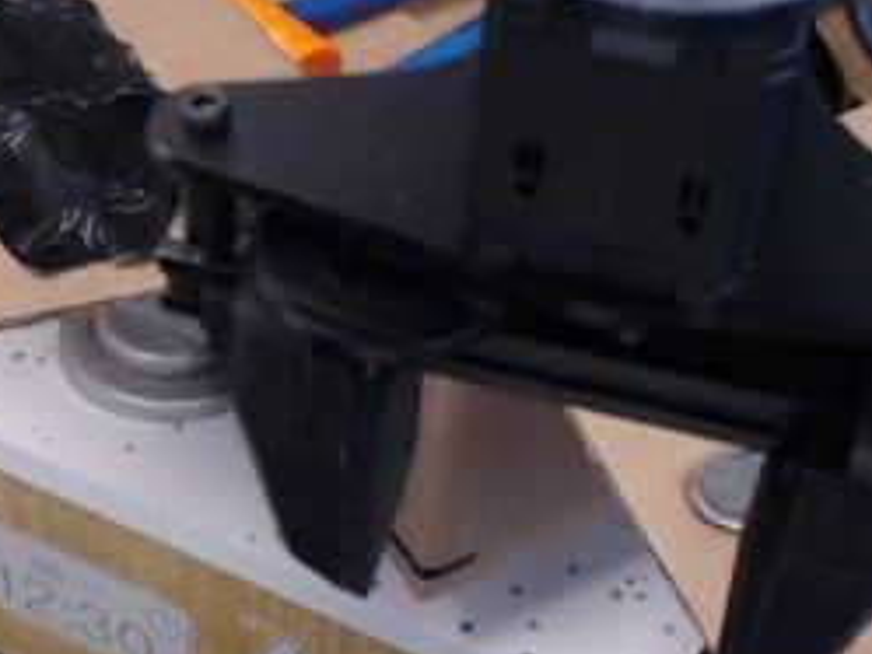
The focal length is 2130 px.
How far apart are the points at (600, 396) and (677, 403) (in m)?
0.009
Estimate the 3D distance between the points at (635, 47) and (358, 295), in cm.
5.7
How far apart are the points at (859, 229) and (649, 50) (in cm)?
4.2
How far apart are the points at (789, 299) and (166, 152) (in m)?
0.07
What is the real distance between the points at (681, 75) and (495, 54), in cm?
1.7
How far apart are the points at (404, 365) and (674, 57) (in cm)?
6.4
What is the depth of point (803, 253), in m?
0.22
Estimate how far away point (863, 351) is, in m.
0.23
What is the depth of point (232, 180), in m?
0.23
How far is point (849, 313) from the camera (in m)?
0.21
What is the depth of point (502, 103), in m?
0.20
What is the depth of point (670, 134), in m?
0.20
